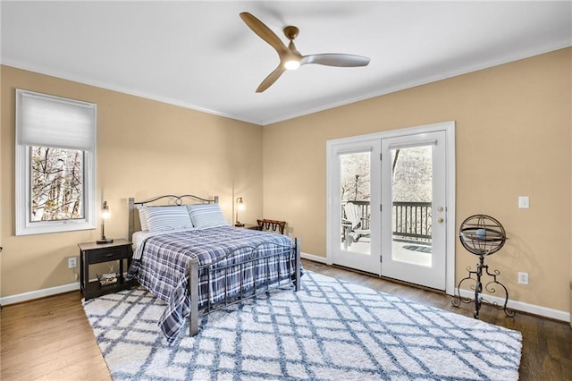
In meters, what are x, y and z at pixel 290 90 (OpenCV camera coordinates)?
(0.07, -1.42, 3.99)

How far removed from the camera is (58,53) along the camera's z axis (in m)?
2.90

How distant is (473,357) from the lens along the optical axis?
210 cm

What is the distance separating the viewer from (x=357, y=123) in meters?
4.30

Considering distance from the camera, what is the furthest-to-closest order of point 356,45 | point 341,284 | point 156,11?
point 341,284 > point 356,45 > point 156,11

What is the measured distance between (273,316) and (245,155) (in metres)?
3.40

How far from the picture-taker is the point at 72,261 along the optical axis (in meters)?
3.47

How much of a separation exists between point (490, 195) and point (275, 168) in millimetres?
3526

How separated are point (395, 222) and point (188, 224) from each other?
2.90 meters

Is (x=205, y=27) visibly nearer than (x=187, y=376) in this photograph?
No

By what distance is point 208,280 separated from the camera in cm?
262

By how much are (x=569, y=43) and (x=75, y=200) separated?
5648 millimetres

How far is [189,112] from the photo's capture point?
4621 mm

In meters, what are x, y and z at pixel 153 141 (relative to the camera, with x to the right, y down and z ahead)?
(-1.99, -0.73, 4.20)

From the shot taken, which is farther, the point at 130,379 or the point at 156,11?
the point at 156,11

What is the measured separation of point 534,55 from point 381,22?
5.73 ft

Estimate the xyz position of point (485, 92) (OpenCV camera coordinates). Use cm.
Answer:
(222, -109, 312)

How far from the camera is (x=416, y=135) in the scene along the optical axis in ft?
12.0

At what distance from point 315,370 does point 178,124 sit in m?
3.92

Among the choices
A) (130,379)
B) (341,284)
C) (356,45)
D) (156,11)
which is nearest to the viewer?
(130,379)

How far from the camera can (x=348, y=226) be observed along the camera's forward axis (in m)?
4.45

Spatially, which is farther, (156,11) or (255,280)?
(255,280)

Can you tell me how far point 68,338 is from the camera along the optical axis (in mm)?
2387
